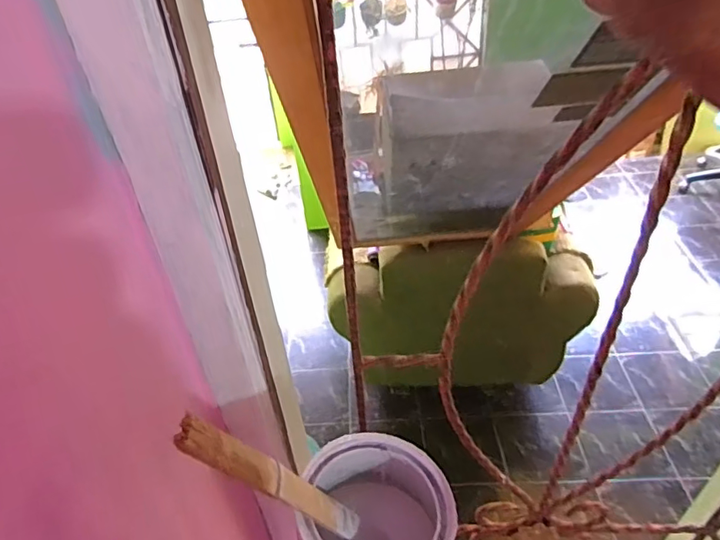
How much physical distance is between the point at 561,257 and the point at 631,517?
999 mm

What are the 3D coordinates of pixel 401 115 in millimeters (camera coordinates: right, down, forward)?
(126, -502, 1780)

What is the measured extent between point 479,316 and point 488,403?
0.361 metres

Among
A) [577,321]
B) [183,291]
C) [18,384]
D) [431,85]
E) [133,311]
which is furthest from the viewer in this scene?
[577,321]

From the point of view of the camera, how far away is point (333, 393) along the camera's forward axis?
8.006 ft

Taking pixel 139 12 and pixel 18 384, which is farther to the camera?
pixel 139 12

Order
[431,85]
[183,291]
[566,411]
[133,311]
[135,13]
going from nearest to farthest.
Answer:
[135,13] < [133,311] < [183,291] < [431,85] < [566,411]

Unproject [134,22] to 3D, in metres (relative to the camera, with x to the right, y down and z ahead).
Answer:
(-0.123, -0.134, 0.284)

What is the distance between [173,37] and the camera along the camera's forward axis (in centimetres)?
29.7

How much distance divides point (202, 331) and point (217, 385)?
7.7 centimetres

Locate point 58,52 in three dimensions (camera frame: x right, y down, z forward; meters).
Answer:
(-0.163, -0.117, 0.277)

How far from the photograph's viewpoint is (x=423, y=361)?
495 mm

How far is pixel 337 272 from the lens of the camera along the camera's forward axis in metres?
2.194

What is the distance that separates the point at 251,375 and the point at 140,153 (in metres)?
0.231

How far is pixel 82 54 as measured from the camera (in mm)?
288

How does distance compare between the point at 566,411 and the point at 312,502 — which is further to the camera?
the point at 566,411

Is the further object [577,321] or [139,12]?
[577,321]

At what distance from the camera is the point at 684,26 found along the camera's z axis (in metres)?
0.177

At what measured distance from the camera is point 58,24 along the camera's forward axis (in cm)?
27.5

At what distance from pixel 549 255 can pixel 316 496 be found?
6.072 ft

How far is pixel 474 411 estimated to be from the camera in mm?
2239

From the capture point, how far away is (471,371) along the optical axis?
7.750 feet

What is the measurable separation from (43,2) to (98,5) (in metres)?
0.027
